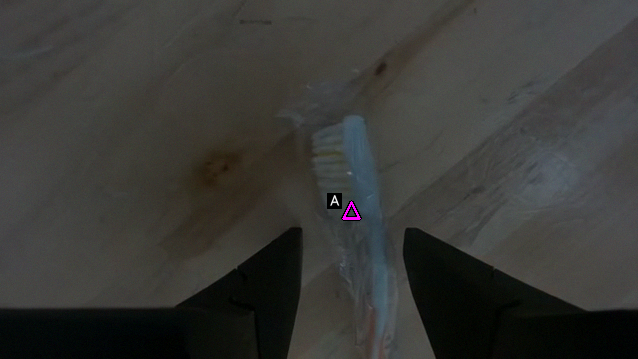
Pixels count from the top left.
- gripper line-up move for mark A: 1 mm to the left, 13 mm up
